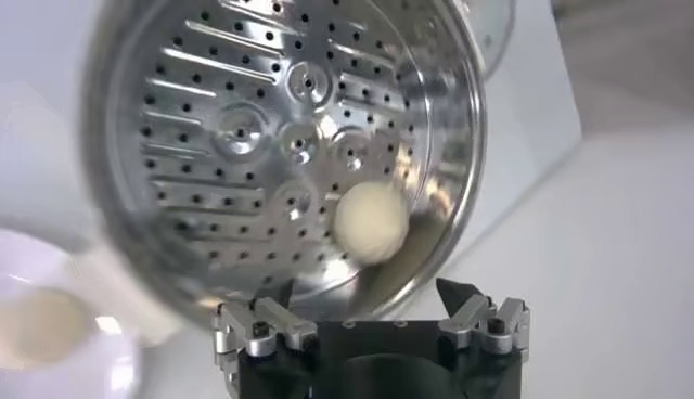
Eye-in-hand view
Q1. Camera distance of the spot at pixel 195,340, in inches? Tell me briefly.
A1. Approximately 18.1 in.

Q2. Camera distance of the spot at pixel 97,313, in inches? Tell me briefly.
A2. Approximately 15.2 in.

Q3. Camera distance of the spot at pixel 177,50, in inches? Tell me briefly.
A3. Approximately 10.1 in.

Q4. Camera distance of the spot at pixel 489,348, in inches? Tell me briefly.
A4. Approximately 6.0 in.

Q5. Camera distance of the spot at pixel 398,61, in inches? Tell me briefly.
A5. Approximately 13.5 in.

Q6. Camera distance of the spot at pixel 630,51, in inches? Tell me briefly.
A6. Approximately 38.0 in.

